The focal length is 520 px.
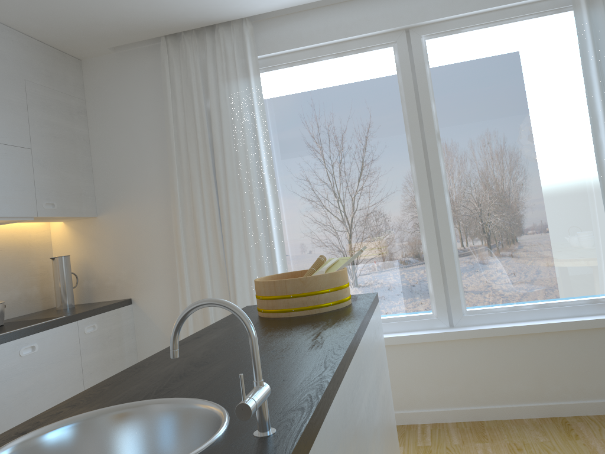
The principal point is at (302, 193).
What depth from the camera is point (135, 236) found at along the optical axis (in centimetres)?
366

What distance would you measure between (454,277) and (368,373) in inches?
70.3

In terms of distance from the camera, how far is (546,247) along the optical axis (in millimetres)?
3173

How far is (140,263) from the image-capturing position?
365 cm

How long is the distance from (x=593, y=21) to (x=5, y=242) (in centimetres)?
387

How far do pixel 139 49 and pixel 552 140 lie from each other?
2.83 metres

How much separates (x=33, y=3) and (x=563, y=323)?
11.5 feet

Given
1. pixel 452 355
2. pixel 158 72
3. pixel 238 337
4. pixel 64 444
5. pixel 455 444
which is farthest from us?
pixel 158 72

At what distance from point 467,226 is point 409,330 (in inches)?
29.3

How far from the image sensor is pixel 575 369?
3.03m

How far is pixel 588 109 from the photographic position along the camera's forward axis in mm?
3052

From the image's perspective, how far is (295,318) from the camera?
1869mm

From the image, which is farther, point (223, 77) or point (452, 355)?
point (223, 77)

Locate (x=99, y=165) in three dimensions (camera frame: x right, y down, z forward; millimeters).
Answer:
(-1455, -206, 3749)

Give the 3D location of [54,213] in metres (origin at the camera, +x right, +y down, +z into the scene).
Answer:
(-1.57, 0.12, 3.30)

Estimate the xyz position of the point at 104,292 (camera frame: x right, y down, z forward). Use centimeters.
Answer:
(-140, 70, 370)

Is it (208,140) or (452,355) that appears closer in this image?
(452,355)

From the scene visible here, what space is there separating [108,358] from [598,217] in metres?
3.13

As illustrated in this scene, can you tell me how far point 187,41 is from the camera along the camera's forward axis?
3.57 metres

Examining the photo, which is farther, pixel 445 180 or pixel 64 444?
pixel 445 180

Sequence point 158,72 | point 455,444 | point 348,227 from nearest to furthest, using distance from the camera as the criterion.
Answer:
1. point 455,444
2. point 348,227
3. point 158,72

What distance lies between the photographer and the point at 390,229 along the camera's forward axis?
338 centimetres

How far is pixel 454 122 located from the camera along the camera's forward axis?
3.32 m
